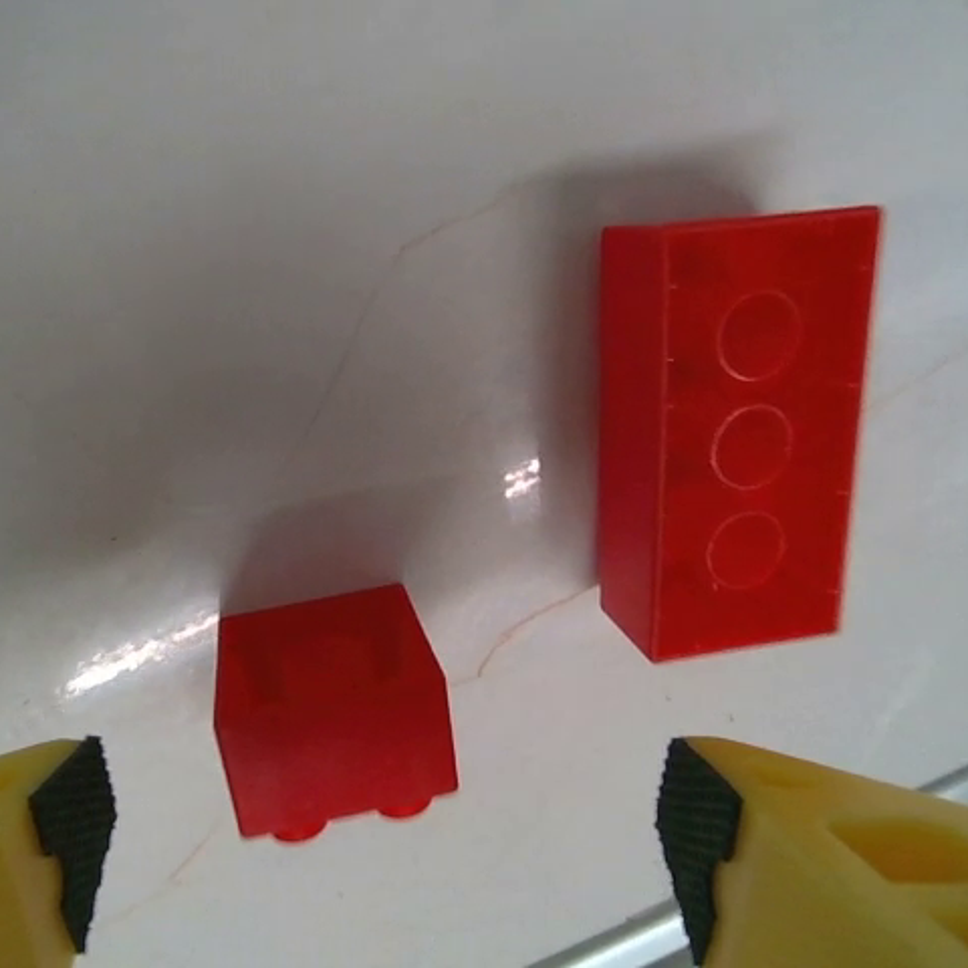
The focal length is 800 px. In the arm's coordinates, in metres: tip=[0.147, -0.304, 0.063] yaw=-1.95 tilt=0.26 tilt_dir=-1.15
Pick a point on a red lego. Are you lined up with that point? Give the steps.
Red lego: at (733, 321)
Spot straight below the gripper: (362, 718)
Error right in the image ≈ 0.053 m
Error up in the image ≈ 0.050 m
Image right, in the arm's axes = (cos(yaw), sin(yaw)) = (cos(-1.95), sin(-1.95)) = (-0.370, -0.929)
Image up, in the arm's axes = (-sin(yaw), cos(yaw)) = (0.929, -0.370)
Move = error right × image right + error up × image up = 0.053 × (-0.370, -0.929) + 0.050 × (0.929, -0.370) = (0.027, -0.068) m
Goal = tip + move = (0.147, -0.304) + (0.027, -0.068) = (0.174, -0.372) m
Length of the move = √(0.027² + (-0.068)²) = 0.073 m
Lined up (within 0.02 m)? 0.073 ≥ 0.02, so no
